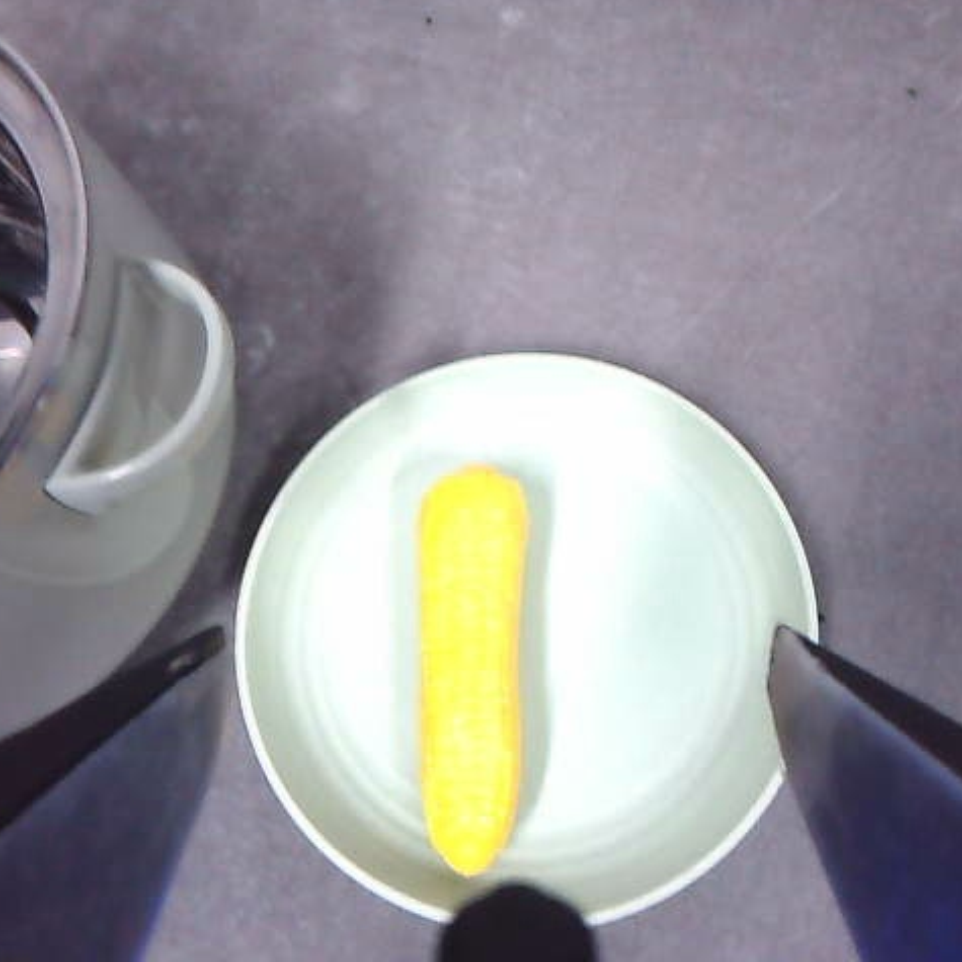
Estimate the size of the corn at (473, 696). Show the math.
Actual size ≈ 13.4 cm
Edges: (473, 466), (473, 873)
Size in pixels = 873 − 466 = 407 px
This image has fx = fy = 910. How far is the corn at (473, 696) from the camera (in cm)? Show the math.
Distance from the camera = focal length × actual size ÷ size in pixels = 910 × 13.4 ÷ 407 = 30.0 cm
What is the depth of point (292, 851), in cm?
32.4
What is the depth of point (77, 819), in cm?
8.0
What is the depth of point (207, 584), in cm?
35.9
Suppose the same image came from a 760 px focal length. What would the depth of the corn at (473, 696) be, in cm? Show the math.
Distance from the camera = focal length × actual size ÷ size in pixels = 760 × 13.4 ÷ 407 = 25.0 cm
